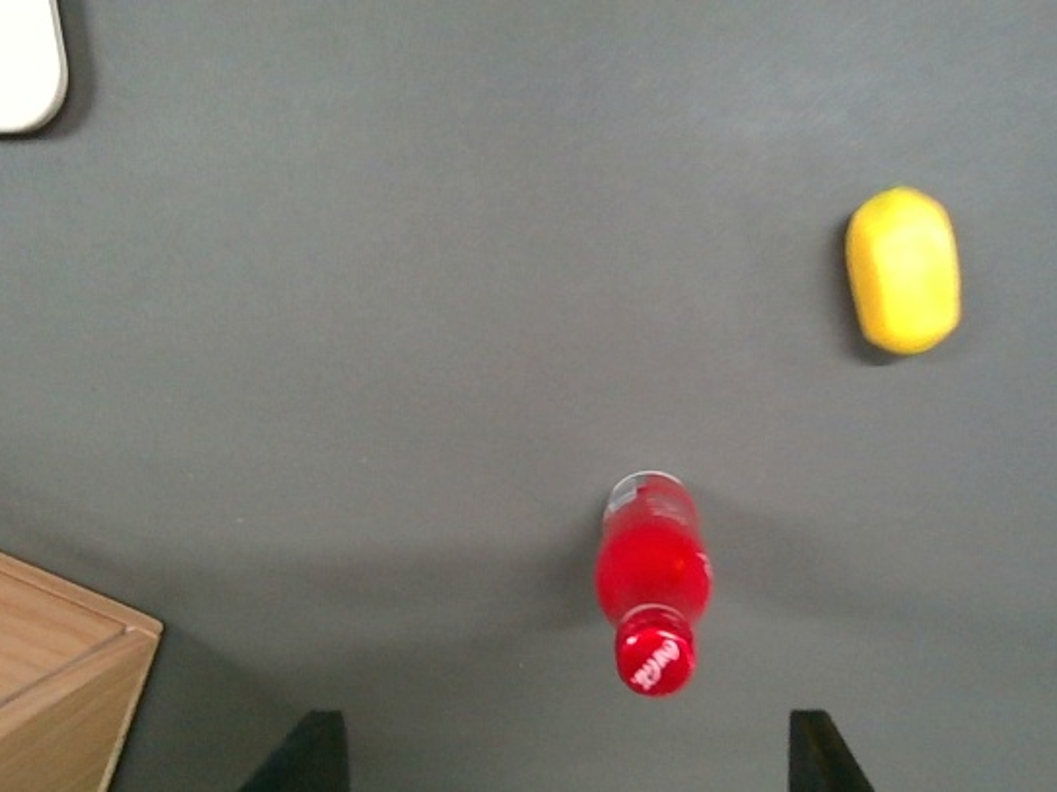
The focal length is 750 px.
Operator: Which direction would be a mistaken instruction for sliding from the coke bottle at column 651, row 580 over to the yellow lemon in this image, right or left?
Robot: Left
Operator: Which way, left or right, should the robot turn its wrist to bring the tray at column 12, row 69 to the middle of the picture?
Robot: Left
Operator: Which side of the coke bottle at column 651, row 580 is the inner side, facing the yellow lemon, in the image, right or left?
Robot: Right
